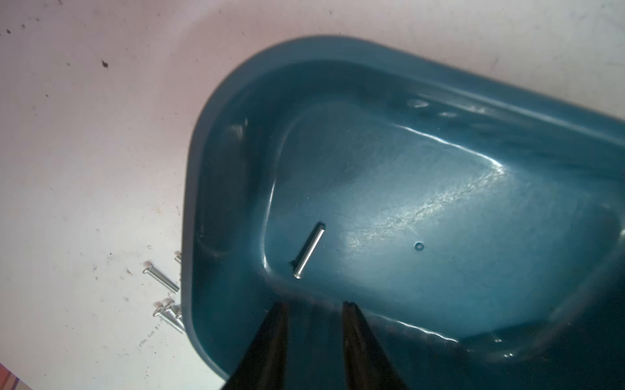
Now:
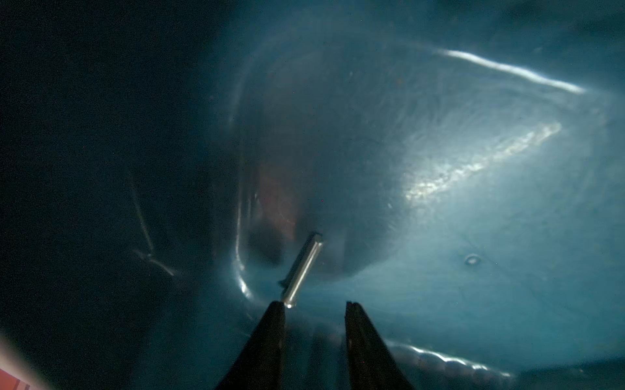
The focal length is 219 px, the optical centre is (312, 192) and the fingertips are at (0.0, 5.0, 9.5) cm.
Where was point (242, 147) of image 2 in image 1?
[280, 167]
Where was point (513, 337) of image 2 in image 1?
[450, 307]
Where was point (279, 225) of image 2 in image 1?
[295, 216]
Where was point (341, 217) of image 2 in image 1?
[337, 214]
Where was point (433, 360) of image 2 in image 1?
[398, 327]
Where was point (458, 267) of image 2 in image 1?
[410, 251]
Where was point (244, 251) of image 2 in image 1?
[268, 235]
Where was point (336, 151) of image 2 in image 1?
[336, 171]
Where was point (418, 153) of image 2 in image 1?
[384, 176]
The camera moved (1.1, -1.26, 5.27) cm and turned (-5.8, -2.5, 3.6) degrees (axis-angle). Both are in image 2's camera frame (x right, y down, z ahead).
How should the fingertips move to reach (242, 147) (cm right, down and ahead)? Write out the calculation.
In image 1: (280, 167)
Lens distortion: small
With the camera's turn undone = (280, 167) rotated by (5.8, 2.5, -3.6) degrees = (287, 146)
Disparity in x = 287 - 242 = 45 px
Pixels from centre = 287 - 312 = -25 px
Depth = (focal length · move right - pixels from centre · move ahead) / disparity = (219 · 1.1 - (-25) · 5.27) / 45 = (240.9 - (-131.75)) / 45 = 372.65 / 45 = 8.3 cm
Right of the camera = (x - centre x) · depth / focal length = (242 - 312) · 8.3 / 219 = -2.7 cm
Down from the camera = (y - centre y) · depth / focal length = (147 - 192) · 8.3 / 219 = -1.7 cm
From the fingertips = (right, down, depth) - fingertips = (-2.7, -1.7, 8.3) - (0.0, 5.0, 9.5) = (-2.7, -6.7, -1.2) cm
Between the fingers? no
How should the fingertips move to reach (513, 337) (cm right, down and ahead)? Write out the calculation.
In image 1: (450, 307)
Lens distortion: small
With the camera's turn undone = (450, 307) rotated by (5.8, 2.5, -3.6) degrees = (463, 274)
Disparity in y = 274 - 337 = -63 px
Pixels from centre = 274 - 192 = 82 px
Depth = (focal length · move down - pixels from centre · move ahead) / disparity = (219 · (-1.26) - 82 · 5.27) / (-63) = (-275.94 - 432.14) / (-63) = -708.08 / (-63) = 11.2 cm
Right of the camera ≈ 10.3 cm
Down from the camera ≈ 7.0 cm
From the fingertips = (right, down, depth) - fingertips = (10.3, 7.0, 11.2) - (0.0, 5.0, 9.5) = (10.3, 2.0, 1.7) cm
Between the fingers? no
